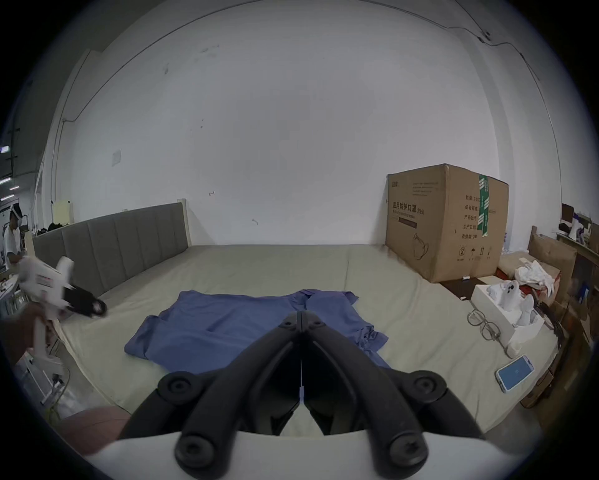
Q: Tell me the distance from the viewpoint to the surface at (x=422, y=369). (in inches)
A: I'd say 9.9in.
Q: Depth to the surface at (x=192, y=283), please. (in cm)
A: About 65.6cm.
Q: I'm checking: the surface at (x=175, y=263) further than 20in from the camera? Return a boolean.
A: True
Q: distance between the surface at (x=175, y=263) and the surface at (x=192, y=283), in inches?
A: Just about 14.2in.
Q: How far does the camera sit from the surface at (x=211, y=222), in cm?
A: Depth: 122.8cm.
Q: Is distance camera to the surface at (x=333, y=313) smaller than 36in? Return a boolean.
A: True
